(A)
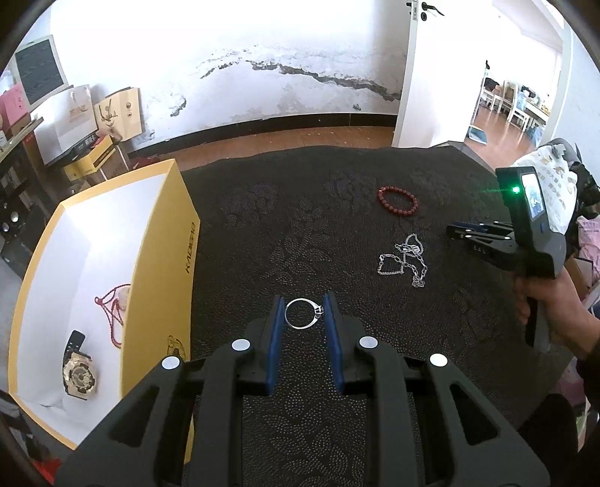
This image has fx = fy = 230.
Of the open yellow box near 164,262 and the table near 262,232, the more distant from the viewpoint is the table.
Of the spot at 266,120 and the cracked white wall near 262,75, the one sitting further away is the spot at 266,120.
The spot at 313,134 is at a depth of 1430 millimetres.
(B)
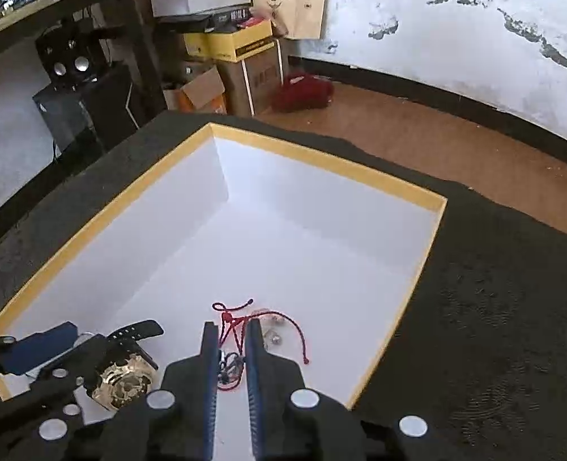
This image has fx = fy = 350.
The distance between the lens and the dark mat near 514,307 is 296 millimetres.
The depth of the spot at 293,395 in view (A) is 177 millimetres.
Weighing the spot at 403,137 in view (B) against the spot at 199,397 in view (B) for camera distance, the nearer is the spot at 199,397 in view (B).
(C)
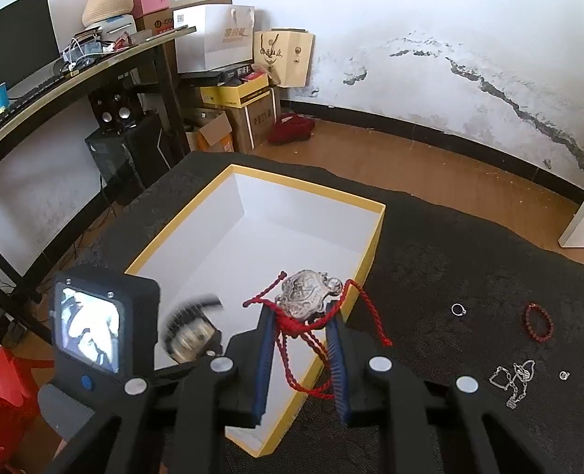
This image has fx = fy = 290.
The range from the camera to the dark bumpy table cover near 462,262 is 399 millimetres.
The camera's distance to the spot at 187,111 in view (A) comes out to 1196 millimetres.
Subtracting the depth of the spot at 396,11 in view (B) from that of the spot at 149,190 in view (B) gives -890 millimetres.
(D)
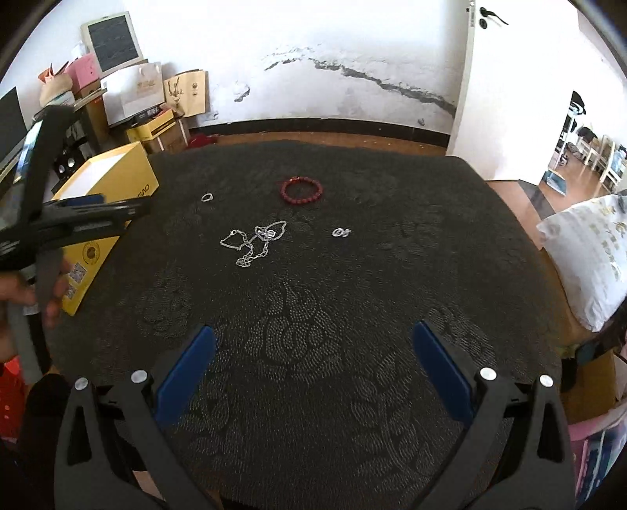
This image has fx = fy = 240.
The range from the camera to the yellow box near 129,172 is 306 millimetres.
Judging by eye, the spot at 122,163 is 286 millimetres from the camera.
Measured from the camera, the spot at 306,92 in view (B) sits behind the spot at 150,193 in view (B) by 1099 millimetres.
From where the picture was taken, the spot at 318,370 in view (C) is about 275 millimetres away.
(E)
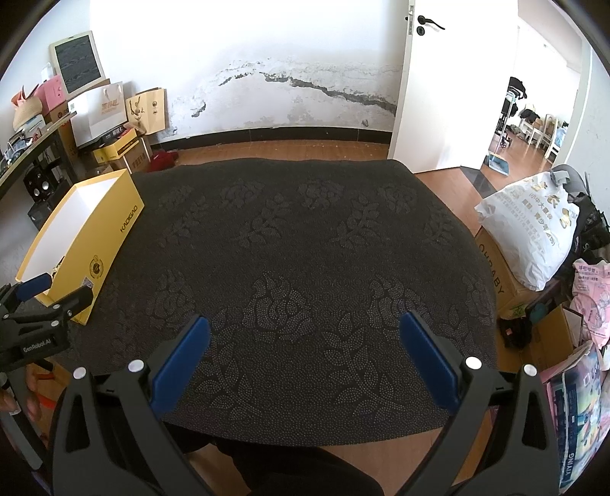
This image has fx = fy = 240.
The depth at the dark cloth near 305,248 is 366 millimetres.
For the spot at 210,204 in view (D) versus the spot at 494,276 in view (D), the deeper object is the spot at 210,204 in view (D).
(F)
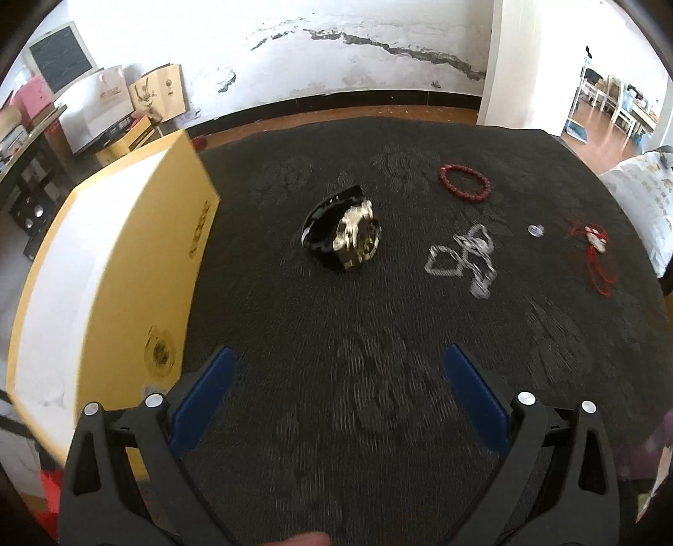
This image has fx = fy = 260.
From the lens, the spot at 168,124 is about 1213 millimetres away.
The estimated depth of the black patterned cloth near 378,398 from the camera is 167 millimetres.
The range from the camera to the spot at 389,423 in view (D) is 160 millimetres.
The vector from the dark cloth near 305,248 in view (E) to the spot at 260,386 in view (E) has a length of 214 millimetres.
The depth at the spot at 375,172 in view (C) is 1304 millimetres.
